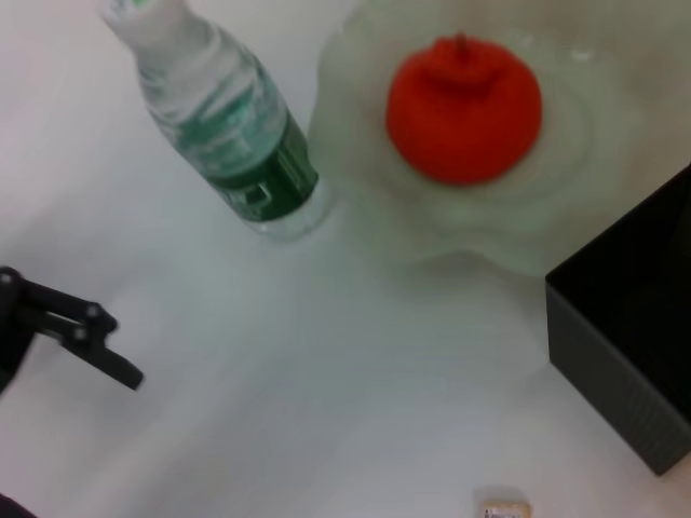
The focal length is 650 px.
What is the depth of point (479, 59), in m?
0.329
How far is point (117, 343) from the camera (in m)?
0.400
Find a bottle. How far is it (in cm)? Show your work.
Location: (214, 101)
Endpoints: (169, 141), (268, 75)
Size in pixels = √((268 - 169)² + (141 - 75)²) = 119 px
Actual size ≈ 5.7 cm
Depth = focal length · actual size / size in pixels = 650 · 5.7 / 119 = 31.1 cm
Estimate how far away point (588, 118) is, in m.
0.373
